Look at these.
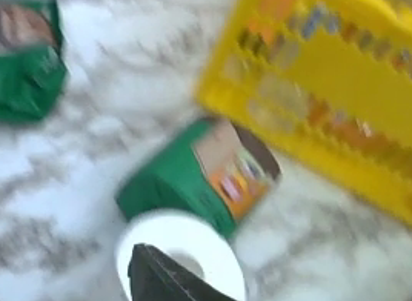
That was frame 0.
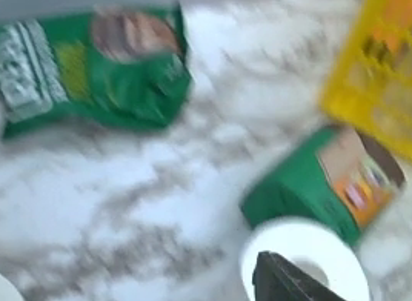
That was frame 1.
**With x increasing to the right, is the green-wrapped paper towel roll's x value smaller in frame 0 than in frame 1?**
Yes.

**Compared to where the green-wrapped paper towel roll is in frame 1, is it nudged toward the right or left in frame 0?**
Left.

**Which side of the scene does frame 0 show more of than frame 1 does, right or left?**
Right.

